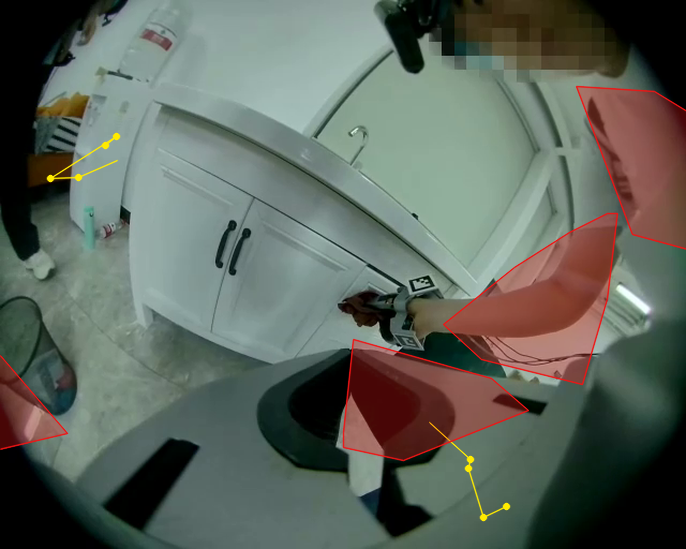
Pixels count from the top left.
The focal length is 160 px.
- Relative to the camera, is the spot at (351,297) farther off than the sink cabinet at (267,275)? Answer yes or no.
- yes
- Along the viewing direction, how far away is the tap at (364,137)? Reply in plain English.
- The range from the camera to the tap at (364,137) is 53.6 centimetres.
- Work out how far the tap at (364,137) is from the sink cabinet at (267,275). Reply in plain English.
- The distance separating the tap at (364,137) and the sink cabinet at (267,275) is roughly 62.9 centimetres.
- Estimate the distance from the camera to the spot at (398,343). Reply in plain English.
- From where the picture was taken, the spot at (398,343) is about 34.2 centimetres away.
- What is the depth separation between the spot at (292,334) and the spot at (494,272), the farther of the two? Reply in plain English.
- With the spot at (292,334) set to zero depth, the spot at (494,272) sits at 71.1 centimetres.
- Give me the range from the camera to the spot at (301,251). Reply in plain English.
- Along the camera's viewing axis, the spot at (301,251) is 35.8 centimetres out.
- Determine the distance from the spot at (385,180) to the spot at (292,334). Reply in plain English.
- Measured point to point, the spot at (385,180) and the spot at (292,334) are 93.6 centimetres apart.
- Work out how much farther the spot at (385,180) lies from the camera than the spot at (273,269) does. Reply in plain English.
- Along the optical axis, the spot at (385,180) is offset behind the spot at (273,269) by 51.2 centimetres.
